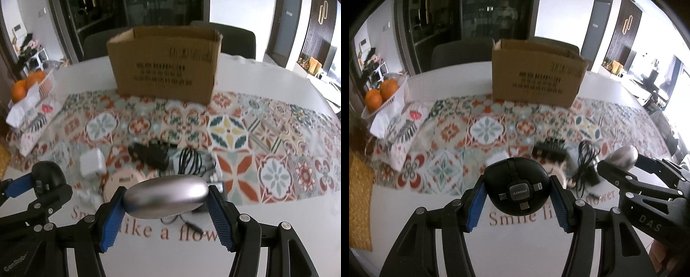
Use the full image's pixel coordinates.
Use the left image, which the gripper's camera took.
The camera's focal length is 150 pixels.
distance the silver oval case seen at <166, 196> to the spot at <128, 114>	27.4 centimeters.
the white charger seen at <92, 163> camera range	22.8 centimeters.
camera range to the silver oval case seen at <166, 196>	9.1 centimeters.
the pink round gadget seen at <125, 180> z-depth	20.2 centimeters.
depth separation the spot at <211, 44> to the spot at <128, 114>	11.3 centimeters.
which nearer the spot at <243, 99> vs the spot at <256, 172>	The spot at <256, 172>.
